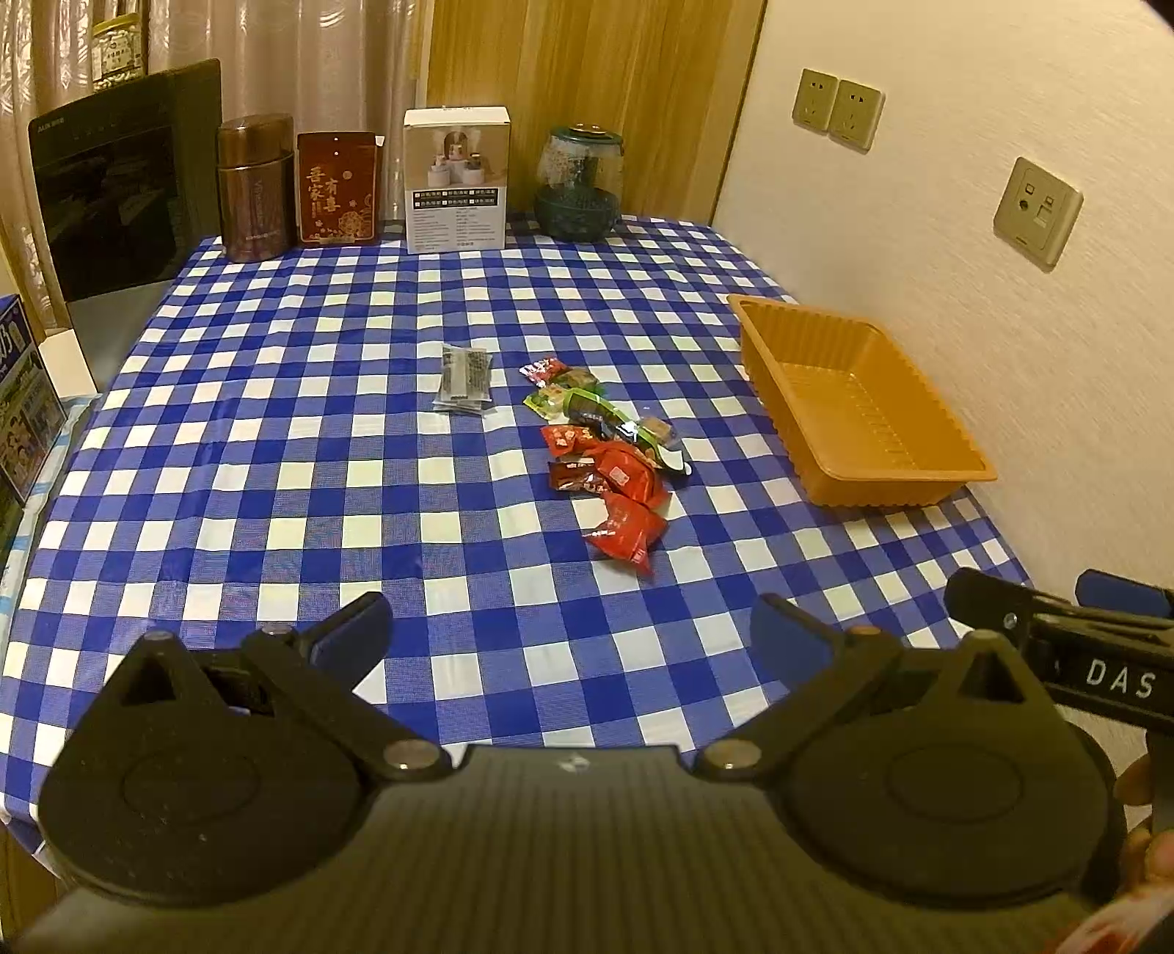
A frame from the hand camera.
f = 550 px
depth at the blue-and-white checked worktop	38.3 centimeters.
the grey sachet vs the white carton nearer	The grey sachet.
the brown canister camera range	55.1 centimeters.
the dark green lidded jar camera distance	68.4 centimeters.
